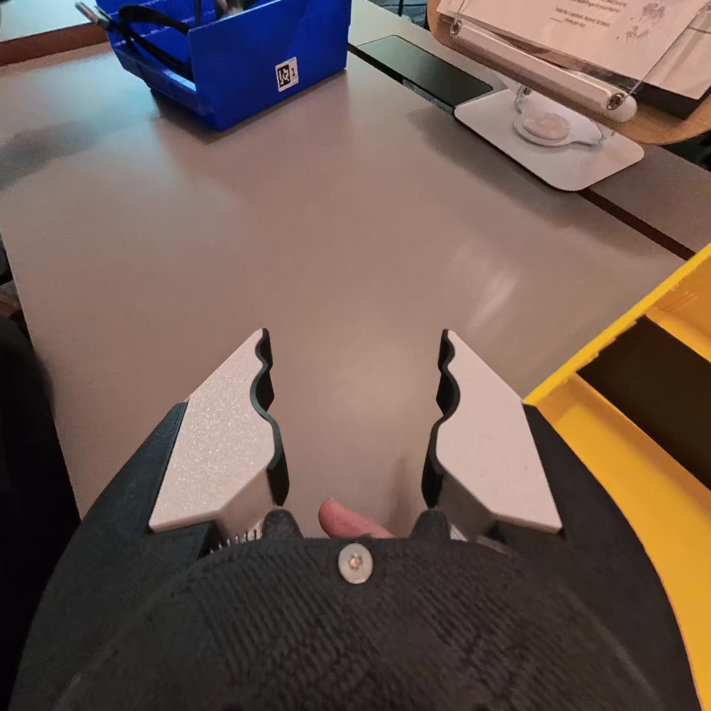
The point at [528, 218] appears at a camera distance of 346 millimeters.
The point at [289, 82] is at a depth of 446 millimeters.
The distance between the lens and the point at [44, 207] is 347 millimeters.
Relative to the camera, the point at [263, 92] is deeper than the point at [214, 43] by 81 millimeters.
Comparing how far the point at [225, 332] and the point at [193, 42] are from the camera, the farther is the point at [193, 42].
The actual distance between the point at [528, 218] and the point at [193, 42] is close to 422 millimeters.
Between the point at [263, 92] and the point at [225, 332], the distance is 385 millimeters.
